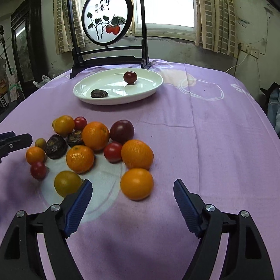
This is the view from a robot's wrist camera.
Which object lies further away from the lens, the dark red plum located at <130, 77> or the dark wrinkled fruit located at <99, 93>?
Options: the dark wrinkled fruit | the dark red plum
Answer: the dark red plum
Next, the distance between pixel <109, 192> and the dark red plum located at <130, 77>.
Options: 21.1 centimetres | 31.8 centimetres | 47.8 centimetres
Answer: 31.8 centimetres
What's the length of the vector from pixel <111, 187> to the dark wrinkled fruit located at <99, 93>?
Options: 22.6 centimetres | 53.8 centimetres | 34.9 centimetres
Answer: 22.6 centimetres
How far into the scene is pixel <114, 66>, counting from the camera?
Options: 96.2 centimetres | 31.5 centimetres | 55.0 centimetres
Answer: 55.0 centimetres
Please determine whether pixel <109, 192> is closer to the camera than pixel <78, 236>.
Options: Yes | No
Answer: No
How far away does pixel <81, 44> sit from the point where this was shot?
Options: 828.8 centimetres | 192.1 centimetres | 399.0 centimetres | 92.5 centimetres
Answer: 92.5 centimetres
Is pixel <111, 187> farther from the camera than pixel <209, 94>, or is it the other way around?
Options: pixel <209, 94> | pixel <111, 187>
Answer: pixel <209, 94>
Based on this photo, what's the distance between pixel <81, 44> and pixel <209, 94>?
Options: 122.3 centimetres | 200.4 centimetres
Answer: 122.3 centimetres
